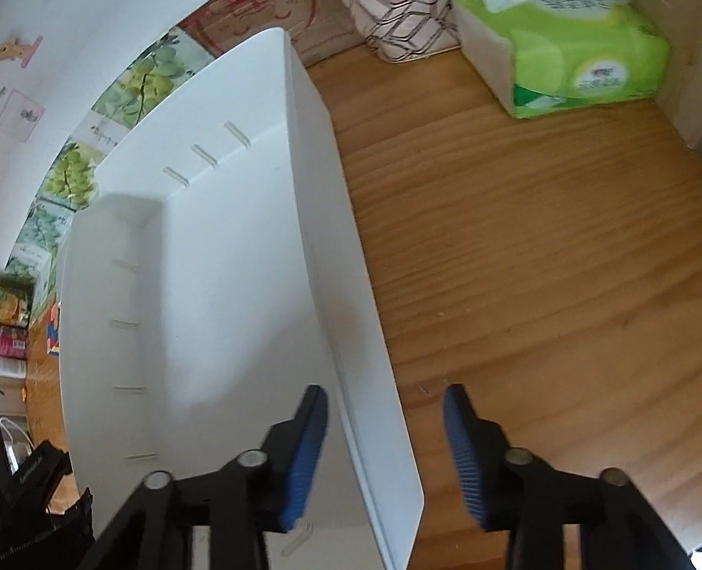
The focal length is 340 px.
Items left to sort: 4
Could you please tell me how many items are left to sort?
There are 4 items left to sort.
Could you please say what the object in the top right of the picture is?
A green plastic-wrapped package
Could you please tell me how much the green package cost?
Can't tell from the photo
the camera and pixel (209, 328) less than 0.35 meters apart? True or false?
true
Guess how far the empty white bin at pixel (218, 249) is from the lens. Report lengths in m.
0.259 meters
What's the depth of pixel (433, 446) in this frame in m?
0.170 meters
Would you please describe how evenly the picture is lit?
Unevenly, with soft shadows
